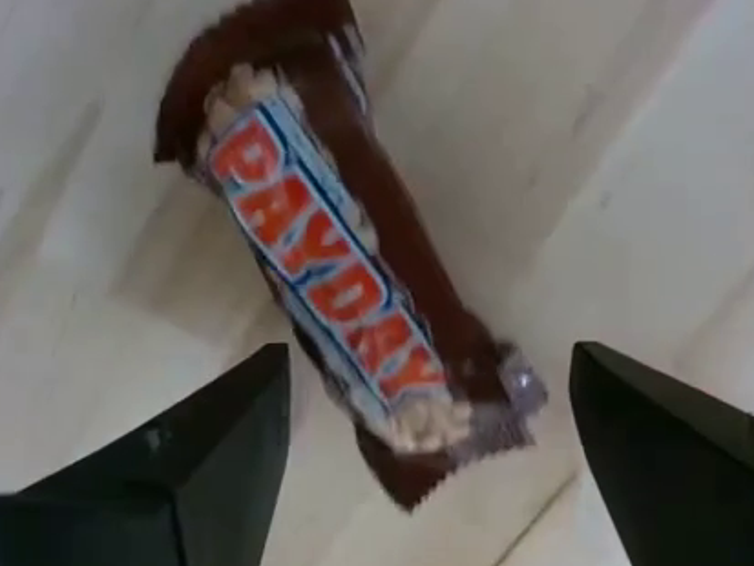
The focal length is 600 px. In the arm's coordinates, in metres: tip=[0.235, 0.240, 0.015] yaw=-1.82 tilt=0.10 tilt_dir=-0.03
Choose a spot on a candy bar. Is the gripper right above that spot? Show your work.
Candy bar: at (340, 305)
Going straight down, the gripper lands at: (447, 377)
Offset right in the picture: about -0.018 m
Offset up in the picture: about 0.015 m
Picture right, in the arm's axes = (cos(yaw), sin(yaw)) = (cos(-1.82), sin(-1.82)) = (-0.247, -0.969)
Picture up, in the arm's axes = (-sin(yaw), cos(yaw)) = (0.969, -0.247)
Move = offset right * picture right + offset up * picture up = -0.018 * (-0.247, -0.969) + 0.015 * (0.969, -0.247) = (0.019, 0.014) m
Target = tip + move = (0.235, 0.240) + (0.019, 0.014) = (0.254, 0.254) m
Distance to move = sqrt(0.019^2 + 0.014^2) = 0.024 m
Lined up (within 0.02 m)? 0.024 >= 0.02, so no
